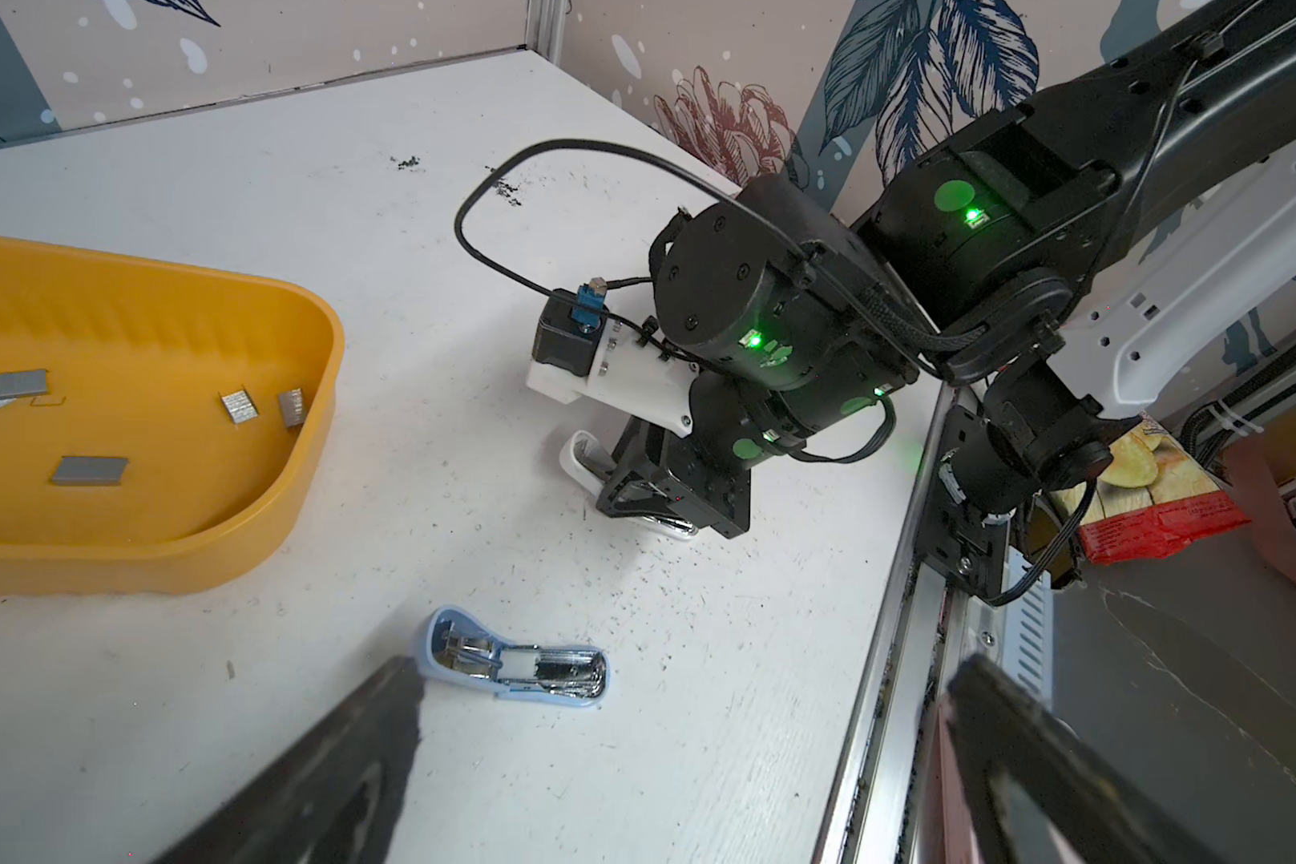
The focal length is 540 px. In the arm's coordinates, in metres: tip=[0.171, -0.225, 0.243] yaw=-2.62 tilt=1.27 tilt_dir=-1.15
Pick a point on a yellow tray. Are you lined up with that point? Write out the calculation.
Yellow tray: pixel (169, 562)
Spot straight below the gripper: (531, 857)
Gap right in the picture: about -0.174 m
Gap up in the picture: about 0.084 m
Picture right, in the arm's axes = (cos(yaw), sin(yaw)) = (cos(-2.62), sin(-2.62)) = (-0.867, -0.498)
Picture up, in the arm's axes = (-sin(yaw), cos(yaw)) = (0.498, -0.867)
Move = gap right * picture right + gap up * picture up = -0.174 * (-0.867, -0.498) + 0.084 * (0.498, -0.867) = (0.193, 0.014) m
New position = tip + move = (0.171, -0.225) + (0.193, 0.014) = (0.364, -0.211) m
Length of the move = sqrt(0.193^2 + 0.014^2) = 0.194 m
Lined up (within 0.02 m)? 0.194 >= 0.02, so no
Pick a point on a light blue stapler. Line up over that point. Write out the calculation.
Light blue stapler: pixel (511, 669)
Spot straight below the gripper: (531, 857)
Gap right in the picture: about -0.025 m
Gap up in the picture: about 0.069 m
Picture right, in the arm's axes = (cos(yaw), sin(yaw)) = (cos(-2.62), sin(-2.62)) = (-0.867, -0.498)
Picture up, in the arm's axes = (-sin(yaw), cos(yaw)) = (0.498, -0.867)
Move = gap right * picture right + gap up * picture up = -0.025 * (-0.867, -0.498) + 0.069 * (0.498, -0.867) = (0.056, -0.047) m
New position = tip + move = (0.171, -0.225) + (0.056, -0.047) = (0.227, -0.272) m
Length of the move = sqrt(0.056^2 + (-0.047)^2) = 0.073 m
Already lined up (within 0.02 m)? 0.073 >= 0.02, so no
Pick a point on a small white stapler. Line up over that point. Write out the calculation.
Small white stapler: pixel (584, 473)
Spot straight below the gripper: (531, 857)
Gap right in the picture: about -0.002 m
Gap up in the picture: about 0.180 m
Picture right, in the arm's axes = (cos(yaw), sin(yaw)) = (cos(-2.62), sin(-2.62)) = (-0.867, -0.498)
Picture up, in the arm's axes = (-sin(yaw), cos(yaw)) = (0.498, -0.867)
Move = gap right * picture right + gap up * picture up = -0.002 * (-0.867, -0.498) + 0.180 * (0.498, -0.867) = (0.091, -0.155) m
New position = tip + move = (0.171, -0.225) + (0.091, -0.155) = (0.262, -0.380) m
Length of the move = sqrt(0.091^2 + (-0.155)^2) = 0.180 m
Already lined up (within 0.02 m)? 0.180 >= 0.02, so no
